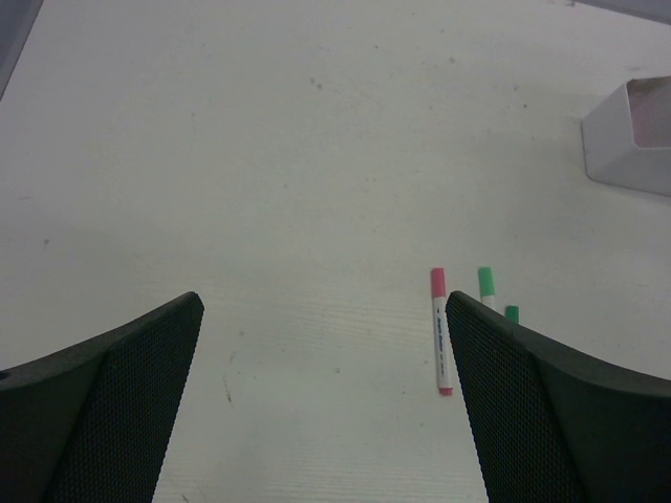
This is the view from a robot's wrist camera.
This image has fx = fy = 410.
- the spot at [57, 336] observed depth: 34.0 cm
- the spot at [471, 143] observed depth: 47.7 cm
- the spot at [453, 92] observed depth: 49.6 cm
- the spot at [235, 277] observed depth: 38.1 cm
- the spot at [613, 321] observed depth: 43.9 cm
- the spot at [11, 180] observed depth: 37.2 cm
